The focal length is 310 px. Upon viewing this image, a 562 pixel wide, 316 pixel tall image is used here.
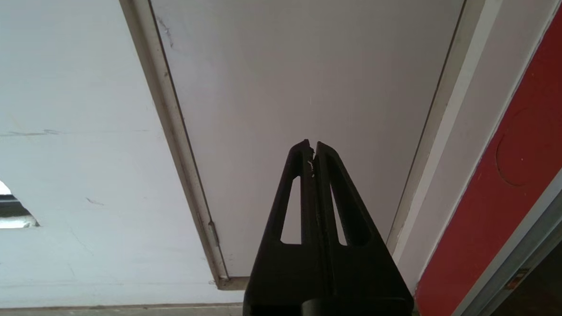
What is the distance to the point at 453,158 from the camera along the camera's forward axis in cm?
63.8

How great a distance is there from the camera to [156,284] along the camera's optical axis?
3.216ft

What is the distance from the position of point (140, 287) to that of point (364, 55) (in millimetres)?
964

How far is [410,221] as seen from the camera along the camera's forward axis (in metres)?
0.791

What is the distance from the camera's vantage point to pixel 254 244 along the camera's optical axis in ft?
2.904

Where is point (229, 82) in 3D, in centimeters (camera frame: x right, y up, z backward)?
(-9.3, 13.8, -56.9)

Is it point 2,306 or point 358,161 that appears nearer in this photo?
point 358,161

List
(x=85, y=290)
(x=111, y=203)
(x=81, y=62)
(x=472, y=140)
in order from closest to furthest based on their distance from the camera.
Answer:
(x=81, y=62), (x=472, y=140), (x=111, y=203), (x=85, y=290)

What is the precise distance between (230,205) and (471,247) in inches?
22.31

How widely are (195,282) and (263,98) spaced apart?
2.237ft

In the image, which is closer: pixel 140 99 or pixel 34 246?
pixel 140 99

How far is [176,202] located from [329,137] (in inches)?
15.29

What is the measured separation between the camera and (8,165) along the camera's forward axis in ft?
2.167

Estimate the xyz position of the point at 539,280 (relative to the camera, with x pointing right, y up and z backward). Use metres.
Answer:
(0.531, -0.251, -0.614)

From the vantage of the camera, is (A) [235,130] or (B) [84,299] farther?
(B) [84,299]

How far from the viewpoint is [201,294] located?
102.4 cm

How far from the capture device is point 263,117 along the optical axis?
61.5 centimetres

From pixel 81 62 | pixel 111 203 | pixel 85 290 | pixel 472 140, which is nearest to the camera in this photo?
pixel 81 62

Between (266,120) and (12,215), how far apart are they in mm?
741

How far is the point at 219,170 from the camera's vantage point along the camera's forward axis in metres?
0.702

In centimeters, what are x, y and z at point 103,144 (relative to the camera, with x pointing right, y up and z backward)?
(-35.4, 2.8, -62.0)

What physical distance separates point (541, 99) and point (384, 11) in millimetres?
286

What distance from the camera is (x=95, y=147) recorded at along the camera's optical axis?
0.625 metres
